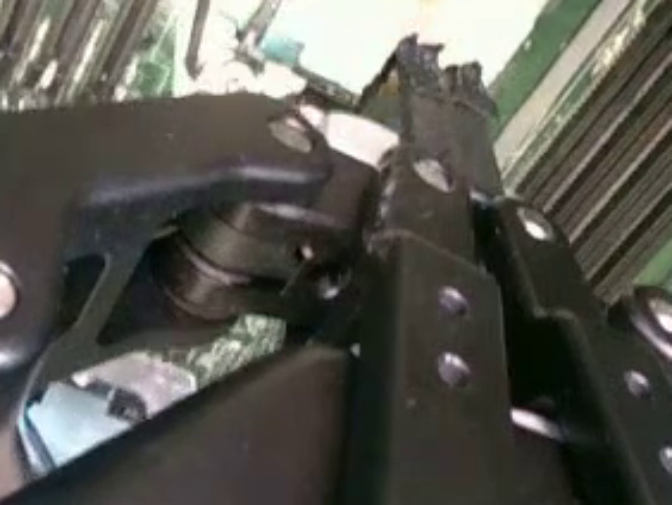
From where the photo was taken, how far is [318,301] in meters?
0.117

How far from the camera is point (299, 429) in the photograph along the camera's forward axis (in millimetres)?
78

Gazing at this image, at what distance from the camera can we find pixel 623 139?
0.199 metres

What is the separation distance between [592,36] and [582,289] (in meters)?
0.087

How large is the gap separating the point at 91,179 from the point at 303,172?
0.092 feet

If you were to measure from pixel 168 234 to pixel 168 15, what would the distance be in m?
0.091

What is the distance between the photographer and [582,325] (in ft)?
0.334

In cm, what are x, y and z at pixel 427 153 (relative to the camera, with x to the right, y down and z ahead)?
(1.3, -1.4, 13.3)

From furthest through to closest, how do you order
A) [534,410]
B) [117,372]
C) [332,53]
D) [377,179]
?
1. [117,372]
2. [332,53]
3. [377,179]
4. [534,410]

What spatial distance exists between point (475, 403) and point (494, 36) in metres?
0.115

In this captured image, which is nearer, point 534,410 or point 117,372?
point 534,410

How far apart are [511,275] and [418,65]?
50mm

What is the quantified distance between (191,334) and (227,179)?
0.063 feet

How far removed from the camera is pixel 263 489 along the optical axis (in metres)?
0.071

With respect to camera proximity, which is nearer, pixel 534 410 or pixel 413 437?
pixel 413 437

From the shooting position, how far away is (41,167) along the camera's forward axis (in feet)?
0.282

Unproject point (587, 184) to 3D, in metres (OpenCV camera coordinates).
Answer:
(0.056, -0.015, 0.208)

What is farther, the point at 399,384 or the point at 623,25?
the point at 623,25

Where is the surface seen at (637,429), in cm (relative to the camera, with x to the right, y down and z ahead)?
(2.8, 1.6, 8.8)

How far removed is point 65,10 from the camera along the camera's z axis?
0.610 feet

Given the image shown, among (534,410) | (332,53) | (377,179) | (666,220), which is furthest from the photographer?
(666,220)

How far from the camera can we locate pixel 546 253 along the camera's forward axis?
0.122 meters

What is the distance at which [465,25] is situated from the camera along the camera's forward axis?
179 millimetres
